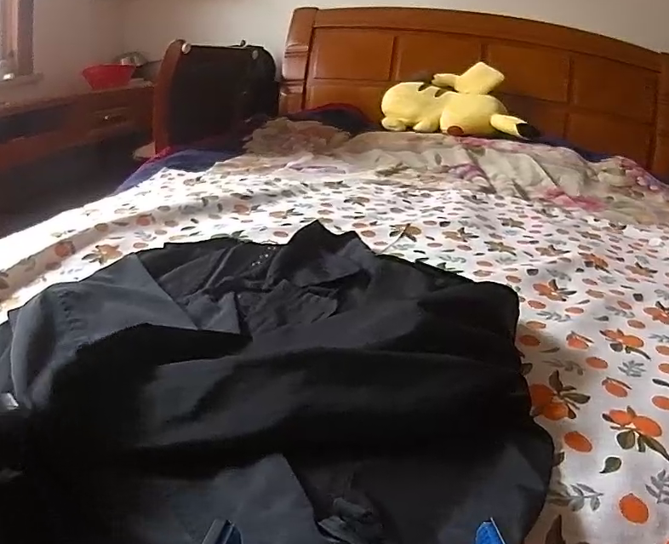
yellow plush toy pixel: (451,105)
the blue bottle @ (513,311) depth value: Not in frame.
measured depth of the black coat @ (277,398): 0.289 m.
